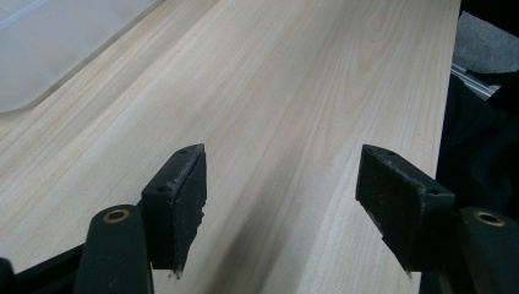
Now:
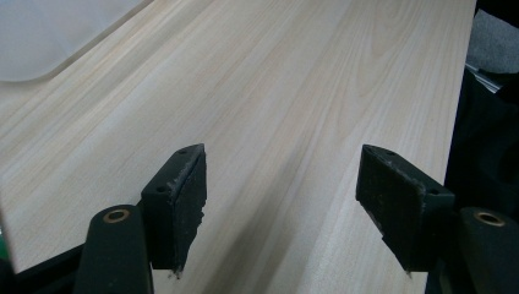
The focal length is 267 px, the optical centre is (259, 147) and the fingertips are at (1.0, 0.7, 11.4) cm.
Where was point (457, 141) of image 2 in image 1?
[445, 150]
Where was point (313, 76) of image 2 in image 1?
[301, 94]
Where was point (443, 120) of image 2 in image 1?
[430, 134]
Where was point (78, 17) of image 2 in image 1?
[61, 46]
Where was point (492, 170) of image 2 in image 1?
[482, 177]
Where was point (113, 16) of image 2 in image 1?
[97, 41]
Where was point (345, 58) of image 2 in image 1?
[332, 74]
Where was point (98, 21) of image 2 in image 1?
[81, 47]
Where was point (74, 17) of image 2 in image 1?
[55, 47]
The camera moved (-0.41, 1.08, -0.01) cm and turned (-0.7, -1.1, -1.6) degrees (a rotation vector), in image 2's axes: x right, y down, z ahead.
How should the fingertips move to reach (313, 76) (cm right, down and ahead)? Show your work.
In image 1: (301, 94)
Lens distortion: small
Corrected for the turn = (301, 94) rotated by (0.7, 1.1, 1.6) degrees = (308, 92)
Shift in y = 92 - 76 = 16 px
Pixels from centre = 92 - 147 = -55 px
Depth = (focal length × move down - pixels from centre × move ahead) / shift = (267 × 1.08 - (-55) × (-0.01)) / 16 = (288.36 - 0.55) / 16 = 287.81 / 16 = 18.0 cm
Right of the camera = (x - centre x) × depth / focal length = (313 - 259) × 18.0 / 267 = 3.6 cm
Down from the camera = (y - centre y) × depth / focal length = (76 - 147) × 18.0 / 267 = -4.8 cm
From the fingertips = (right, down, depth) - fingertips = (3.6, -4.8, 18.0) - (1.0, 0.7, 11.4) = (2.6, -5.5, 6.6) cm
Between the fingers? no
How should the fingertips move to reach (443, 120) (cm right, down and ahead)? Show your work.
In image 1: (430, 134)
Lens distortion: small
Corrected for the turn = (430, 134) rotated by (0.7, 1.1, 1.6) degrees = (438, 135)
Shift in y = 135 - 120 = 15 px
Pixels from centre = 135 - 147 = -12 px
Depth = (focal length × move down - pixels from centre × move ahead) / shift = (267 × 1.08 - (-12) × (-0.01)) / 15 = (288.36 - 0.12) / 15 = 288.24 / 15 = 19.2 cm
Right of the camera ≈ 13.4 cm
Down from the camera ≈ -1.9 cm
From the fingertips = (right, down, depth) - fingertips = (13.4, -1.9, 19.2) - (1.0, 0.7, 11.4) = (12.4, -2.6, 7.8) cm
Between the fingers? no
